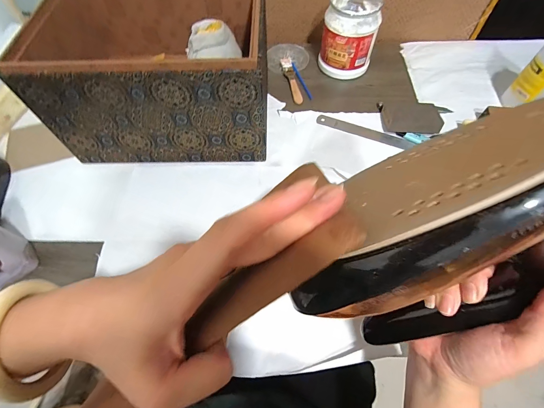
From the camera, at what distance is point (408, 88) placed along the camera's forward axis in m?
0.64

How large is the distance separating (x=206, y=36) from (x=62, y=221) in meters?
0.43

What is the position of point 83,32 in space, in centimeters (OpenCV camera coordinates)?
(-34.3, -31.3, 52.2)

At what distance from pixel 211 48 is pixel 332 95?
0.968ft

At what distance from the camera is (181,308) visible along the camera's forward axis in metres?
0.13

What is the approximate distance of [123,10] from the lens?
537 millimetres

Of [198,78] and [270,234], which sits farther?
[198,78]

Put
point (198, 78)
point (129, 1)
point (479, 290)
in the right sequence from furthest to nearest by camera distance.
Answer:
point (129, 1) → point (198, 78) → point (479, 290)

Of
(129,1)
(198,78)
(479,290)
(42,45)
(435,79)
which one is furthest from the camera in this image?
(435,79)

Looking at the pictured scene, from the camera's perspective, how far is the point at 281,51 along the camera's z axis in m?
0.70

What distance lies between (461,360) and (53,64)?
1.762ft

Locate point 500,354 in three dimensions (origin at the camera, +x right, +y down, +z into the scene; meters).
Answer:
(0.158, 0.104, 0.198)

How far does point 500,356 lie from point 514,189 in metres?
0.14

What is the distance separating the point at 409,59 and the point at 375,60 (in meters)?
0.08

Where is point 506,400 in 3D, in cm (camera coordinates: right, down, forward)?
(84.8, 71.0, 103.7)

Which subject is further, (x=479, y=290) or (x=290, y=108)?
(x=290, y=108)

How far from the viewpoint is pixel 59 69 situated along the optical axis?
0.37 meters

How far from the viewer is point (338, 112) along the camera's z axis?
23.98 inches

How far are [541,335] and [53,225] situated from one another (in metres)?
0.67

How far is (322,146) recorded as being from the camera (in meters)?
0.56

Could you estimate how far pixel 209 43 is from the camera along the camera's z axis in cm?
46.2

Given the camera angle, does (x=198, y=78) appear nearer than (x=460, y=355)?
No

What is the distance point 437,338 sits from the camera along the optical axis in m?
0.24
